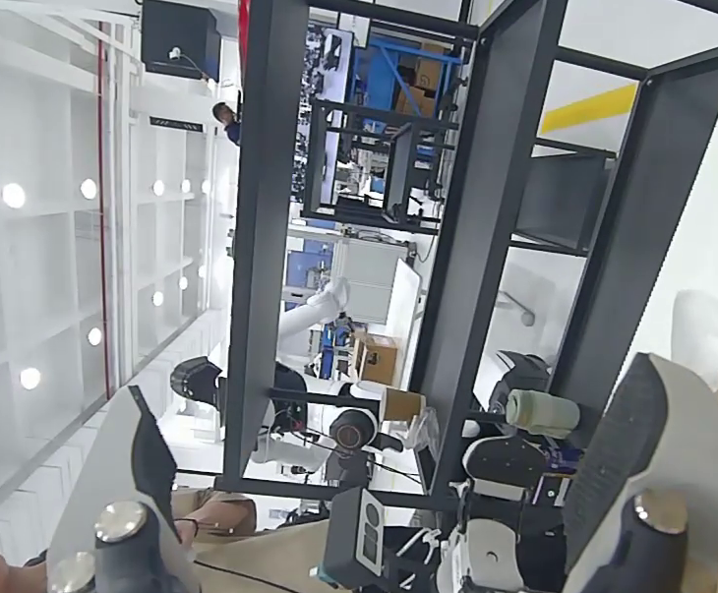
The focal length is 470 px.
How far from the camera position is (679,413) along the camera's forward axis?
0.073 meters

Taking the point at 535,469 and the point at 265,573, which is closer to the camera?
the point at 535,469

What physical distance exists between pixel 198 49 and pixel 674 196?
331.4 centimetres

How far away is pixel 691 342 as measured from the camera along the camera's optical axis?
16.46 inches

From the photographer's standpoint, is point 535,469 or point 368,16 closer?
point 535,469

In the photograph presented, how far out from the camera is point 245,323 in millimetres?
658

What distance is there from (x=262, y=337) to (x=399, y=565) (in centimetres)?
48.4

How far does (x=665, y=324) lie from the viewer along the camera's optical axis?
461mm

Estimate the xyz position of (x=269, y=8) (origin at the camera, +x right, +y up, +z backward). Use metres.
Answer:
(-0.100, 0.320, -0.554)

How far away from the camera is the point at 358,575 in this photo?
1.034 feet

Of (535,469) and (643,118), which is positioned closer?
(535,469)

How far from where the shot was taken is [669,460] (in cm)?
6.9

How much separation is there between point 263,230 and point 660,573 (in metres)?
0.662

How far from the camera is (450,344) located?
798mm

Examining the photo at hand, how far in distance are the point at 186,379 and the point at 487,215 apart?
4.421 feet

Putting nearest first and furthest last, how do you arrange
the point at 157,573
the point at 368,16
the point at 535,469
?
the point at 157,573, the point at 535,469, the point at 368,16

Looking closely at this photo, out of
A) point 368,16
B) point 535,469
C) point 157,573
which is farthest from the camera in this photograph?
point 368,16

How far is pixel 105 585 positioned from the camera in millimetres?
68

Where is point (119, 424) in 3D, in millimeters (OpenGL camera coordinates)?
(-50, -27, -102)

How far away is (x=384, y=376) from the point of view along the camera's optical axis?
188.5 centimetres

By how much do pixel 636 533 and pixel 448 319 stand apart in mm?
791

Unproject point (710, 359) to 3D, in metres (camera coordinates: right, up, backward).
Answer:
(0.316, -0.057, -0.392)
